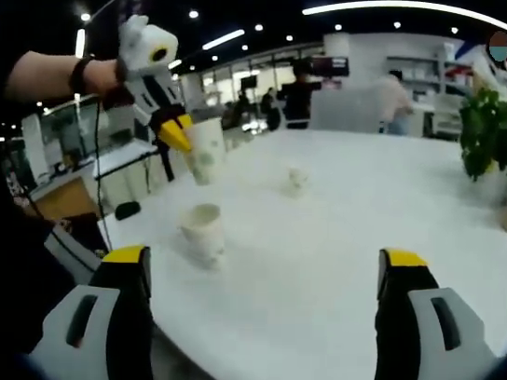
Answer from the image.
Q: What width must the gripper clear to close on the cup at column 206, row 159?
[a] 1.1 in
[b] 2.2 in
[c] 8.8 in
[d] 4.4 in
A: b
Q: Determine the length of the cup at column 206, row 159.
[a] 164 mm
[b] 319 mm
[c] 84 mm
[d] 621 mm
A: c
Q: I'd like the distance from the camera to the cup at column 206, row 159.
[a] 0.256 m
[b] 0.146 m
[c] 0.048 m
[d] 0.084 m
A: a
